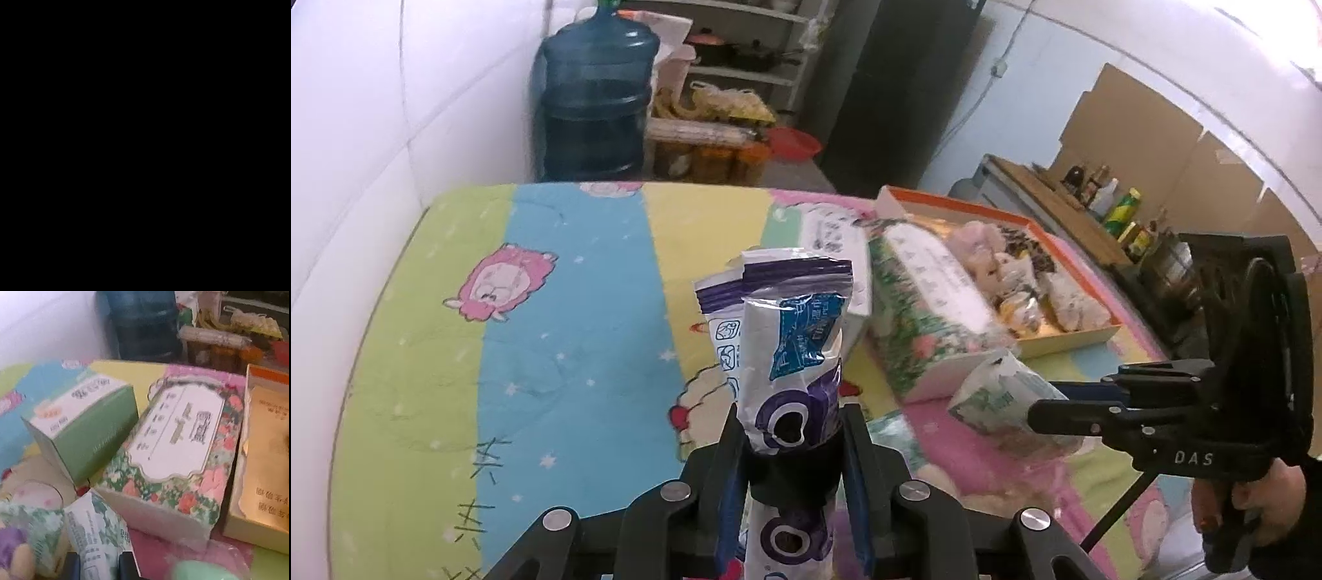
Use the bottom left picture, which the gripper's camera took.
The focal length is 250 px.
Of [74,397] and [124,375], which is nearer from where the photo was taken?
[74,397]

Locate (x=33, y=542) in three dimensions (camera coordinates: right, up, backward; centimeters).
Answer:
(-8.2, -7.8, -16.1)

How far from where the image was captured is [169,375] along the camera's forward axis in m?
0.360

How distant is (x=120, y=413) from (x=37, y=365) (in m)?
0.320

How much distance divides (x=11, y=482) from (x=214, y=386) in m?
0.235

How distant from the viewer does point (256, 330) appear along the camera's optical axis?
1143 mm

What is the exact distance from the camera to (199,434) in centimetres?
18.2

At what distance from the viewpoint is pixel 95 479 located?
0.775ft

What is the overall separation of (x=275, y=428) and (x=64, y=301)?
693mm

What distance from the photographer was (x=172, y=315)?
0.884 meters

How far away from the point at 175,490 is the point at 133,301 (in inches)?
34.07

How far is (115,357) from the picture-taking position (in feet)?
3.437

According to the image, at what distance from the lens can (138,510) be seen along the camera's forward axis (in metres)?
0.162

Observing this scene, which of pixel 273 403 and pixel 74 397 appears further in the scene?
pixel 273 403

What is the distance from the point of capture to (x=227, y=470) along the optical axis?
0.553 feet

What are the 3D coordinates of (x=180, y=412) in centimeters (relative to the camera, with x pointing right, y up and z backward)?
(2.9, 1.9, -20.3)

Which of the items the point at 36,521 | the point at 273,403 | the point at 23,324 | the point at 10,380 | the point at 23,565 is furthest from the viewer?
the point at 23,324

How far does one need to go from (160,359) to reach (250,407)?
74.7 cm

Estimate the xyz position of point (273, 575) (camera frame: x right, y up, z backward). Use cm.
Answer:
(10.5, -9.8, -15.4)

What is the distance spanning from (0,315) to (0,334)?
0.156 feet

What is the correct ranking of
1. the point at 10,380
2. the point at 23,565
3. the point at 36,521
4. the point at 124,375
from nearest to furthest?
the point at 23,565 < the point at 36,521 < the point at 124,375 < the point at 10,380

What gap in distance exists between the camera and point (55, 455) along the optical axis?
21.0 cm
